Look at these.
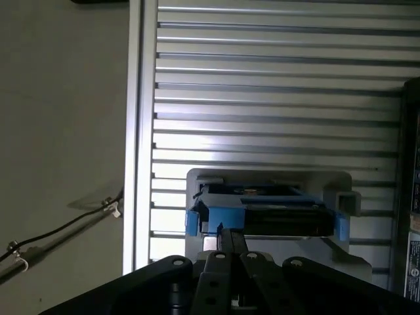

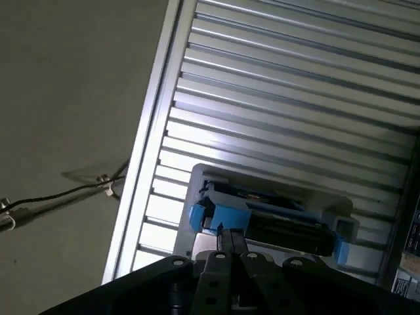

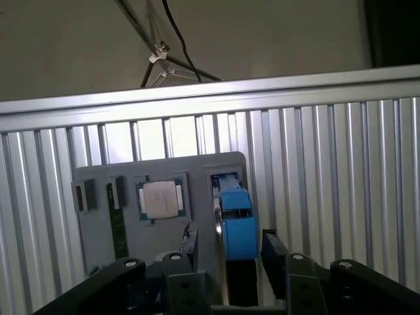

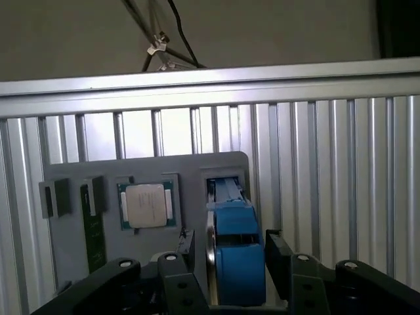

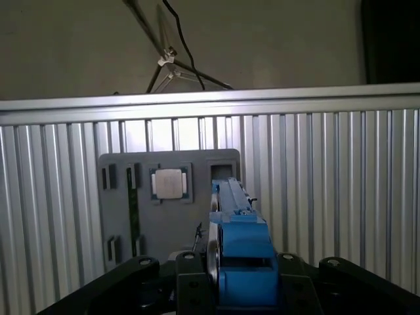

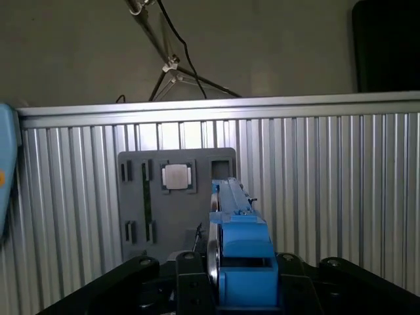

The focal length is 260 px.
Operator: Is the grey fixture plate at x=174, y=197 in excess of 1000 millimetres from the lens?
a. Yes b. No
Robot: b
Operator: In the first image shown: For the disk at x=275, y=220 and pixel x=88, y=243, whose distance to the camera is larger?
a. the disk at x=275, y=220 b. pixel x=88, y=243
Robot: b
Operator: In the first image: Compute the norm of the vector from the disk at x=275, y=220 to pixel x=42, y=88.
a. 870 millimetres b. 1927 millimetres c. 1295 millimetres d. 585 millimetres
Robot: c
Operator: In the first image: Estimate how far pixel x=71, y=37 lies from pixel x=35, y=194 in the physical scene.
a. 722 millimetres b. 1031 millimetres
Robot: a
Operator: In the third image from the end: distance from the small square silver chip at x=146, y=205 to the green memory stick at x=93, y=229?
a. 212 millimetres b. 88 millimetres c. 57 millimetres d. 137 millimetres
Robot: c
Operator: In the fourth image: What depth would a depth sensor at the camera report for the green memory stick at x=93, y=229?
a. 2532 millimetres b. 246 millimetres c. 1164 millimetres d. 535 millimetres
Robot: b
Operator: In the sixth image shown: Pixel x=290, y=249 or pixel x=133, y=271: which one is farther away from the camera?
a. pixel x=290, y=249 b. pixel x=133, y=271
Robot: a
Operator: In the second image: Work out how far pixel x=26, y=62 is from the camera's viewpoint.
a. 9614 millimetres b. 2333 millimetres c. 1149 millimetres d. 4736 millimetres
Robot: c
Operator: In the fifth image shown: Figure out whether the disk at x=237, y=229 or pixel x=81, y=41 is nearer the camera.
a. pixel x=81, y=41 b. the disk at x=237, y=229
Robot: b
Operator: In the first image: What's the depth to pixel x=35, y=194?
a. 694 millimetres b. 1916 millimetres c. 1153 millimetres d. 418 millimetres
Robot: c
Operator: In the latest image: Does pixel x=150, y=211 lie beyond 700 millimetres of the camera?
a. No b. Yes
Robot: a
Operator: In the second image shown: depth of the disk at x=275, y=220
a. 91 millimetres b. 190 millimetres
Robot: b
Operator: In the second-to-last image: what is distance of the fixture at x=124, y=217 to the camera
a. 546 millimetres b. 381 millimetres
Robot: b
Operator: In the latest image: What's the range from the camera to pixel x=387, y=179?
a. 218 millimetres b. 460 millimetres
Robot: b
